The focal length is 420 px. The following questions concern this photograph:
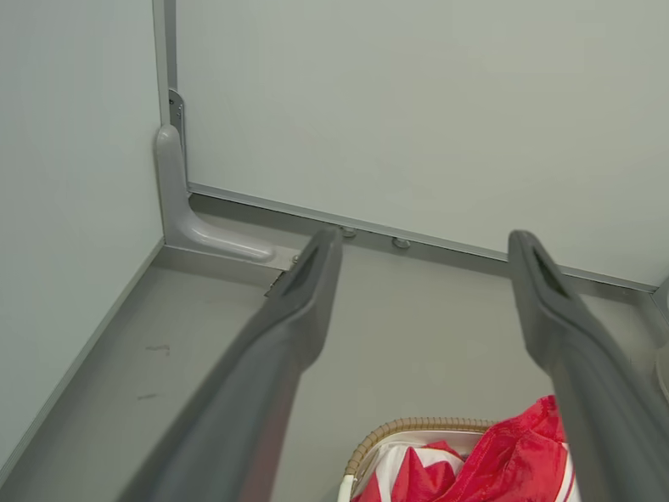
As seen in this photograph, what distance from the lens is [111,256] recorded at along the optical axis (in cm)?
51.1

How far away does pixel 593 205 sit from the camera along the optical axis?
25.79 inches

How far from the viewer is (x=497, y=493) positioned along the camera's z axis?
1.255 feet

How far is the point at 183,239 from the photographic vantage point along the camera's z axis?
63.2 cm

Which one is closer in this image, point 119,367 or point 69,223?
point 69,223

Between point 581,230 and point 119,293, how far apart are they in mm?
729

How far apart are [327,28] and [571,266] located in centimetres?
62.0

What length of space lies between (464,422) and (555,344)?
1.317 ft

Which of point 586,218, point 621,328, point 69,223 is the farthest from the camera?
point 621,328

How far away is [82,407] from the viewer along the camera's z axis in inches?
21.56

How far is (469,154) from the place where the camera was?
2.056 feet

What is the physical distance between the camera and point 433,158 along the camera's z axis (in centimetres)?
64.1

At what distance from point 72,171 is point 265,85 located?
0.293 metres

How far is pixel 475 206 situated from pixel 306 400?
1.348ft

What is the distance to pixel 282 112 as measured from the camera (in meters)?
0.627

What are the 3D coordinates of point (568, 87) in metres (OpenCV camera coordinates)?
(0.337, -0.239, 0.531)

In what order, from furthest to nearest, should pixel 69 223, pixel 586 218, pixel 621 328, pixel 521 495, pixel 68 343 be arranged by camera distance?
pixel 621 328, pixel 586 218, pixel 68 343, pixel 69 223, pixel 521 495

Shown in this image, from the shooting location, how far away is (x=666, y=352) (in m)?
0.549

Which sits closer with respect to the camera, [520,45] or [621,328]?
[520,45]

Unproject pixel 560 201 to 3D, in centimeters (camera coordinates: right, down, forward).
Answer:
(39.5, -8.5, 66.0)

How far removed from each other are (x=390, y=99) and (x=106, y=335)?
50.9 centimetres

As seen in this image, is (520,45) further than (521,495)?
Yes

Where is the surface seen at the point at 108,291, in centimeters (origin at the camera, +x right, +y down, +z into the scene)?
(-25.3, 4.5, 52.3)
